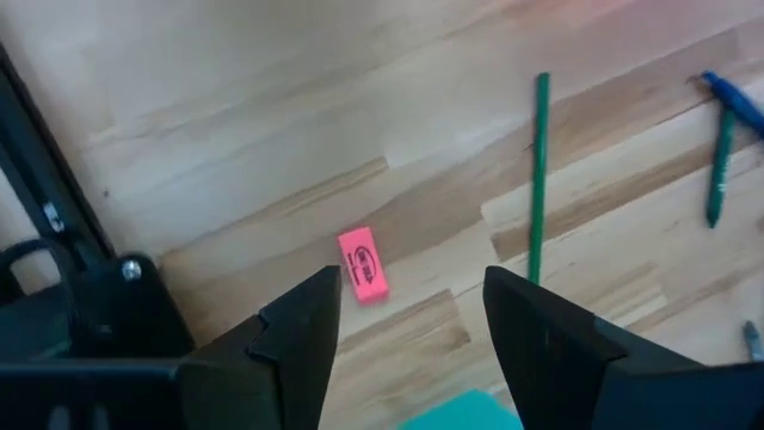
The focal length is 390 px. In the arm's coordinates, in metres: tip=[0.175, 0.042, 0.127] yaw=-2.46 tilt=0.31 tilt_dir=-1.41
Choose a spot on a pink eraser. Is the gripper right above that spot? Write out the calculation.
Pink eraser: at (356, 240)
Spot straight below the gripper: (365, 231)
Gap right in the image ~ -0.006 m
Gap up in the image ~ -0.006 m
Image right, in the arm's axes = (cos(yaw), sin(yaw)) = (cos(-2.46), sin(-2.46)) = (-0.777, -0.630)
Image up, in the arm's axes = (-sin(yaw), cos(yaw)) = (0.630, -0.777)
Move = gap right * image right + gap up * image up = -0.006 * (-0.777, -0.630) + (-0.006) * (0.630, -0.777) = (0.001, 0.008) m
Target = tip + move = (0.175, 0.042) + (0.001, 0.008) = (0.176, 0.050) m
Length of the move = sqrt(0.001**2 + 0.008**2) = 0.008 m
Lined up (within 0.02 m)? 0.008 < 0.02, so yes
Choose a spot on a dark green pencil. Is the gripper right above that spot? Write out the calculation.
Dark green pencil: at (718, 189)
Spot straight below the gripper: (365, 231)
Gap right in the image ~ 0.267 m
Gap up in the image ~ 0.027 m
Image right, in the arm's axes = (cos(yaw), sin(yaw)) = (cos(-2.46), sin(-2.46)) = (-0.777, -0.630)
Image up, in the arm's axes = (-sin(yaw), cos(yaw)) = (0.630, -0.777)
Move = gap right * image right + gap up * image up = 0.267 * (-0.777, -0.630) + 0.027 * (0.630, -0.777) = (-0.190, -0.189) m
Target = tip + move = (0.175, 0.042) + (-0.190, -0.189) = (-0.015, -0.147) m
Length of the move = sqrt((-0.190)**2 + (-0.189)**2) = 0.268 m
Lined up (within 0.02 m)? 0.268 >= 0.02, so no
